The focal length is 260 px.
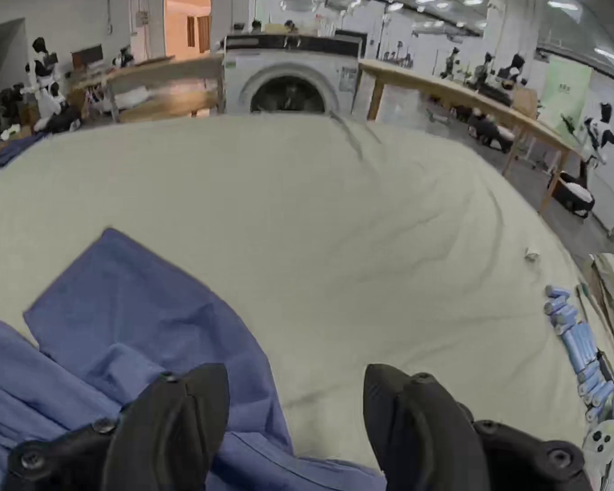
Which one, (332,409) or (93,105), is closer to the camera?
(332,409)

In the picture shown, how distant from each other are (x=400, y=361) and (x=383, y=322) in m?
0.042

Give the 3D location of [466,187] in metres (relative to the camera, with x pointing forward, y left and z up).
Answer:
(0.473, -0.343, 0.125)

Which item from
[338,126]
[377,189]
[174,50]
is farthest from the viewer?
[174,50]

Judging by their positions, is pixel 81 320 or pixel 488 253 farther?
pixel 488 253

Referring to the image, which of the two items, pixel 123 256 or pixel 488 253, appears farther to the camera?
pixel 488 253

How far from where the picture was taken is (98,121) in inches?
100.60

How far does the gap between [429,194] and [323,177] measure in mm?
193

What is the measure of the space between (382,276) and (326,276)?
0.211 feet

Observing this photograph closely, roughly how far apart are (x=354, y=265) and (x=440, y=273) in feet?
0.368

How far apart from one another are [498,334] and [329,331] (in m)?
0.203

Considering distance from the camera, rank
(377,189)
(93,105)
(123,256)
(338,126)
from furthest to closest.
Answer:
(93,105)
(338,126)
(377,189)
(123,256)

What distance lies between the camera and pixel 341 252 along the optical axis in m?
0.292

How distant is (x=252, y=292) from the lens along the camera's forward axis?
24.1cm

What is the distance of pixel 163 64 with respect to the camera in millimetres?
952

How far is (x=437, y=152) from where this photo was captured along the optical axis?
0.596m

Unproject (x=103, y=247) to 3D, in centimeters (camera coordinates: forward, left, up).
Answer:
(24.3, 24.5, 0.0)

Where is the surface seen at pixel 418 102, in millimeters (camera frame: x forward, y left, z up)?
(4480, -2341, 2970)

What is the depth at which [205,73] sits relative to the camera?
107.2cm

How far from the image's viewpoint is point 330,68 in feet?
3.080

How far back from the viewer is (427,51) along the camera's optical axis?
511.7 cm

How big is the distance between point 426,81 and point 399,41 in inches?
260.99

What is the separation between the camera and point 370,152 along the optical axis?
20.41 inches
